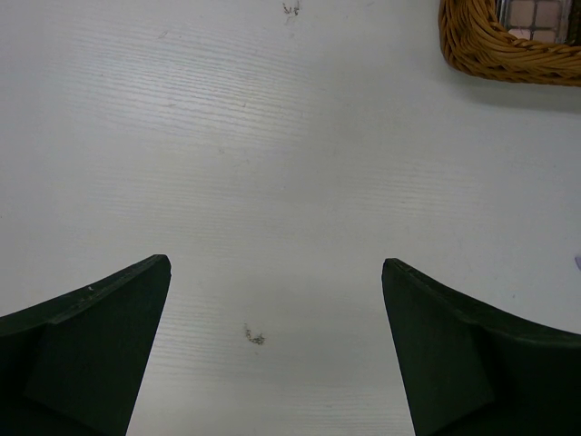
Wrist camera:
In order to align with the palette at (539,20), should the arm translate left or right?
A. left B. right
B
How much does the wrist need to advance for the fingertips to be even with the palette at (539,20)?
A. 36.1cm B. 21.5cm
B
